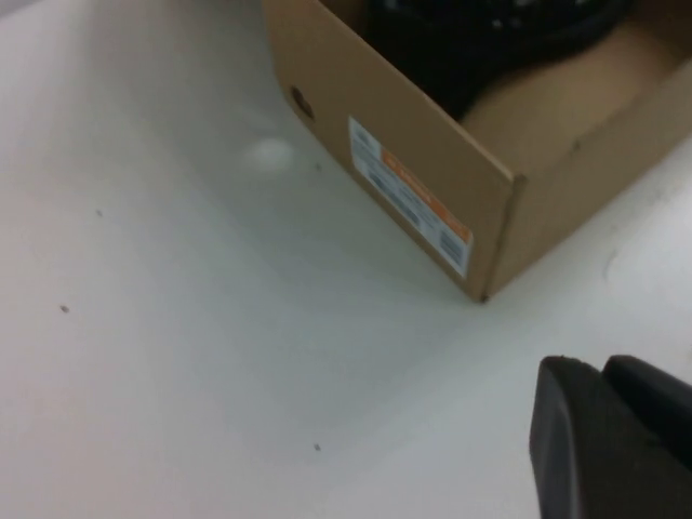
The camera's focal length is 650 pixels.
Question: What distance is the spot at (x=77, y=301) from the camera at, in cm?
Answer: 43.2 cm

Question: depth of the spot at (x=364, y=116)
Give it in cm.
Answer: 37.9 cm

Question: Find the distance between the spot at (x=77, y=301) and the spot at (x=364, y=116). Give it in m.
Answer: 0.222 m

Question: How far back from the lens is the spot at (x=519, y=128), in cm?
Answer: 46.6 cm

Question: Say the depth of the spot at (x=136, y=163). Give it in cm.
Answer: 48.1 cm

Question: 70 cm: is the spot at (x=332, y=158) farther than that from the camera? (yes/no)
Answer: No

